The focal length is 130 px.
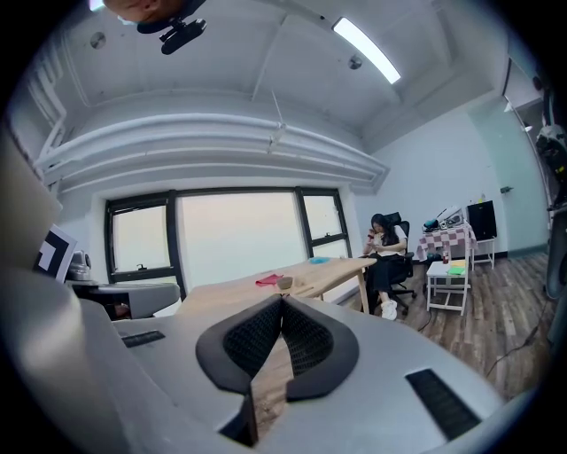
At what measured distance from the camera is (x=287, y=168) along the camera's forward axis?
1583 mm

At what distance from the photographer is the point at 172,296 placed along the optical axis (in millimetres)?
124

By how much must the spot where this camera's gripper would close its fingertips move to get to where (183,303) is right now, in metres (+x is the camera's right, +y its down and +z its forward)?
(-0.573, 0.398, 0.502)

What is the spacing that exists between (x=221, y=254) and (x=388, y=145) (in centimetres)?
350.1

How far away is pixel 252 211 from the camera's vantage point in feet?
5.456

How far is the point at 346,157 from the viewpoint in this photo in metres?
1.697

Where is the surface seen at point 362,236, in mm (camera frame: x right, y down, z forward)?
(1312, 165, 2022)

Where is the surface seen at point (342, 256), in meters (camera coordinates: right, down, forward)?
(1.028, 0.530, 2.194)

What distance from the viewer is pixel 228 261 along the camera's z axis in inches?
56.06

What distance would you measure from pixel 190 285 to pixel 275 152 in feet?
5.568

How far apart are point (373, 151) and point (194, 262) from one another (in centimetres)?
375.2

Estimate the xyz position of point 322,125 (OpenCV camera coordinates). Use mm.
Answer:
(690, -1806, 2014)

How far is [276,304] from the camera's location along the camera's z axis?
96 mm

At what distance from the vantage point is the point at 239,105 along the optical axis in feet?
4.401

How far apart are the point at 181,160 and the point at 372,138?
11.434 feet

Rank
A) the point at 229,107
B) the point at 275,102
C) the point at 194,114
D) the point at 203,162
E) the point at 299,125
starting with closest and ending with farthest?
the point at 194,114, the point at 203,162, the point at 229,107, the point at 275,102, the point at 299,125

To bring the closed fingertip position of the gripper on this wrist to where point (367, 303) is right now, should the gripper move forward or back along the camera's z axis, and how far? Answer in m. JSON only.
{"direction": "forward", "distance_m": 0.768}

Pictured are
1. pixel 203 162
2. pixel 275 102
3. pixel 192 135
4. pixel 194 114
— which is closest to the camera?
pixel 194 114

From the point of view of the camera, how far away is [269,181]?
1585 millimetres

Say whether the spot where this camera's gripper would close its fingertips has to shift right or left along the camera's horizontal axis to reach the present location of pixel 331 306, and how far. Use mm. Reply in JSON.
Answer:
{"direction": "right", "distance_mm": 42}

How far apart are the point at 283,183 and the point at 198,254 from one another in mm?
1333

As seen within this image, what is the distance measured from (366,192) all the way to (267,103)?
2359 mm

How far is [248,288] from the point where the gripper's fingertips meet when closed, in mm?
837

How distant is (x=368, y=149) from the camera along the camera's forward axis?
2.493 metres

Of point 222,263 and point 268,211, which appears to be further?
point 268,211

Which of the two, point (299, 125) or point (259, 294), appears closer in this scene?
point (259, 294)

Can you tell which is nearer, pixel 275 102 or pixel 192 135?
pixel 192 135
